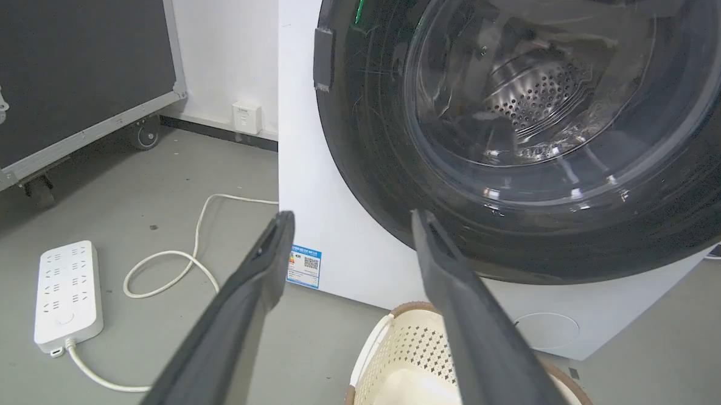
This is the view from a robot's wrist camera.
In this image, the depth of pixel <463, 100> is roughly 375 mm.
From pixel <213, 173> to pixel <463, 100> it is 849 mm.
The photo places pixel <631, 259> at a depth of 339 mm.
Measured from the camera, the closer of pixel <213, 173> and pixel <302, 156> is pixel <302, 156>.
